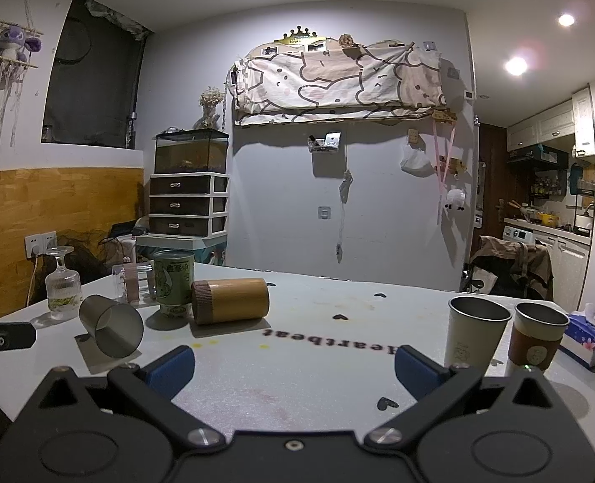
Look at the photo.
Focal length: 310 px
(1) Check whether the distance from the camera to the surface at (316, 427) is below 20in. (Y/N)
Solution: Y
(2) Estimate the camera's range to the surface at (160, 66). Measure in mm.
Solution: 1464mm
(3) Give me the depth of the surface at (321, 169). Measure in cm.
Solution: 134.1cm
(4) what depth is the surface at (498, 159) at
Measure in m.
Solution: 2.877m
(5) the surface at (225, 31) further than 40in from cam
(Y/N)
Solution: Y
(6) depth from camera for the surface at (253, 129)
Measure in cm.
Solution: 138.4cm
